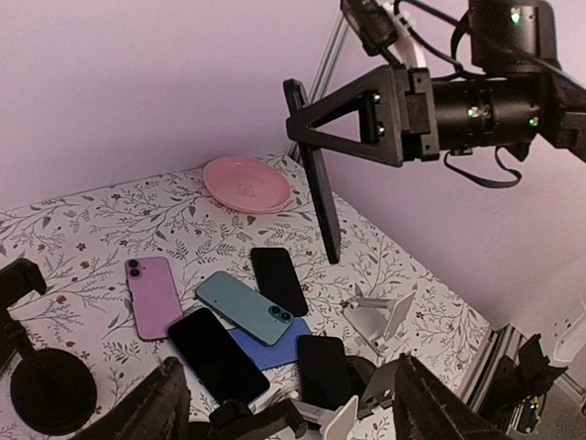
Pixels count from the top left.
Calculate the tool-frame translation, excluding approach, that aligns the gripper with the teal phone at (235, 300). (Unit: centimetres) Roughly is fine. Move 8 cm left and 25 cm down.
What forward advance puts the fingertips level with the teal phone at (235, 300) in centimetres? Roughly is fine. It's 32 cm.
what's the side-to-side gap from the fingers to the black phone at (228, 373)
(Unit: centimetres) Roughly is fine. Just about 8 cm left.
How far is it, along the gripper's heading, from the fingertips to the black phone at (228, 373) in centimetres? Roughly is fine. That'd be 20 cm.
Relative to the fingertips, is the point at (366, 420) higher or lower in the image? The point at (366, 420) is lower in the image.
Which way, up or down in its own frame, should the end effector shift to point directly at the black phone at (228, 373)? It's down.
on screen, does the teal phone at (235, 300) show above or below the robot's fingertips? The teal phone at (235, 300) appears above the robot's fingertips in the image.
